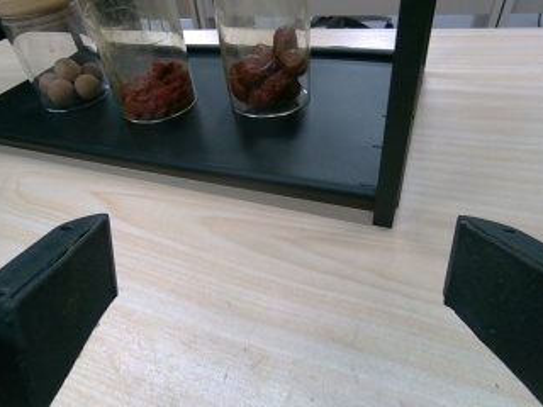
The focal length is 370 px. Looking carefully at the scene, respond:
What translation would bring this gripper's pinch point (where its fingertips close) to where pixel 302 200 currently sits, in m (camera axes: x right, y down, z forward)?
(0.017, -0.008, 0.106)

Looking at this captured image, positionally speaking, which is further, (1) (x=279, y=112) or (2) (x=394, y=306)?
(1) (x=279, y=112)

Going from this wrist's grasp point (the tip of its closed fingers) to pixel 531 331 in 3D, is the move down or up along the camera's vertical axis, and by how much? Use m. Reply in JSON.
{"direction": "down", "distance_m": 0.018}

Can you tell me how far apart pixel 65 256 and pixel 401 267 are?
15.0cm

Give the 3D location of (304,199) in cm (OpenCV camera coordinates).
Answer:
(1.9, -0.3, 21.9)

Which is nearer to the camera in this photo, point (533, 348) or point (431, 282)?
point (533, 348)

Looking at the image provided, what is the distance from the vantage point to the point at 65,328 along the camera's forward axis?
69 mm

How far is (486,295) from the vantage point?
0.086 metres

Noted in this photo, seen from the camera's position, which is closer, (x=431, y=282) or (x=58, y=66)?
(x=431, y=282)

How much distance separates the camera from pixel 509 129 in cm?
25.6

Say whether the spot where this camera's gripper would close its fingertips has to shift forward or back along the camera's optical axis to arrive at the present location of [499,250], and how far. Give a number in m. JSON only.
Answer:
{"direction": "back", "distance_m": 0.032}

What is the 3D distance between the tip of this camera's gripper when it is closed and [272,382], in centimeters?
6.8

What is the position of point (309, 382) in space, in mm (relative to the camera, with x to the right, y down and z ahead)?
(14, 68, 141)

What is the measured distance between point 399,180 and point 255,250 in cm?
7.8

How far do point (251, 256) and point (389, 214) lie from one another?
0.073 meters

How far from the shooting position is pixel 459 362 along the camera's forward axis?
0.471 feet

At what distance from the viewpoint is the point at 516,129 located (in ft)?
0.838

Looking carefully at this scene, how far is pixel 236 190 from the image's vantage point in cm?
23.0

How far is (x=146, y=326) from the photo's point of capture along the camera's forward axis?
16.3 centimetres

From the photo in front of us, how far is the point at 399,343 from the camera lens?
150mm

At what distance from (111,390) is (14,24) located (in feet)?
0.923

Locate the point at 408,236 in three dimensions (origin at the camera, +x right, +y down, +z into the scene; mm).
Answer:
(69, 17, 192)

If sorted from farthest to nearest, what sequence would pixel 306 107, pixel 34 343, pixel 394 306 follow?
pixel 306 107 > pixel 394 306 > pixel 34 343

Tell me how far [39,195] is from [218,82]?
0.585 feet

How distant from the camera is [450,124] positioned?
26.7 cm

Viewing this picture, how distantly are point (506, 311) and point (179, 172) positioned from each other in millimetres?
199

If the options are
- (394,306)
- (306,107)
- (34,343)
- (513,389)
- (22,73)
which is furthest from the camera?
(22,73)
